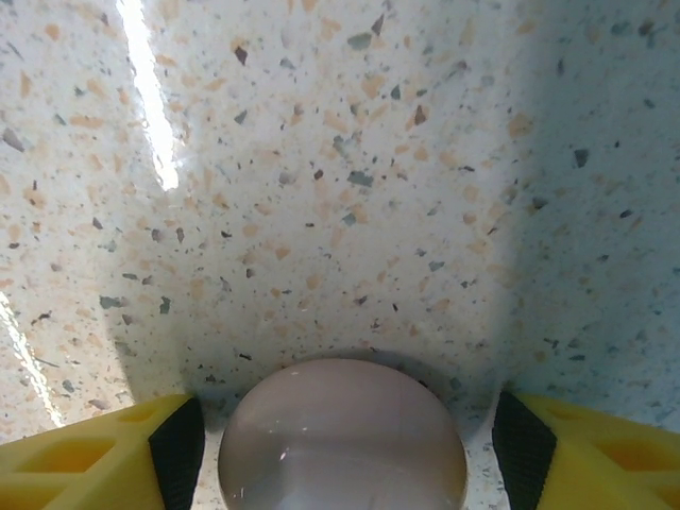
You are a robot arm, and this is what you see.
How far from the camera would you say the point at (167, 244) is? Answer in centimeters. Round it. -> The point at (167, 244) sits about 7 cm away.
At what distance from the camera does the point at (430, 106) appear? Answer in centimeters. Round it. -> Looks like 6 cm.
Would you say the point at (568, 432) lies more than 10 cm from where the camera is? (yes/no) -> no
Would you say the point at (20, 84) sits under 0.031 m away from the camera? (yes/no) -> no
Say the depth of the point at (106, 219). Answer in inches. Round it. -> Around 3 in.
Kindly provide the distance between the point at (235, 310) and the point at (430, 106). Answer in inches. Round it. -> Estimated: 2 in.
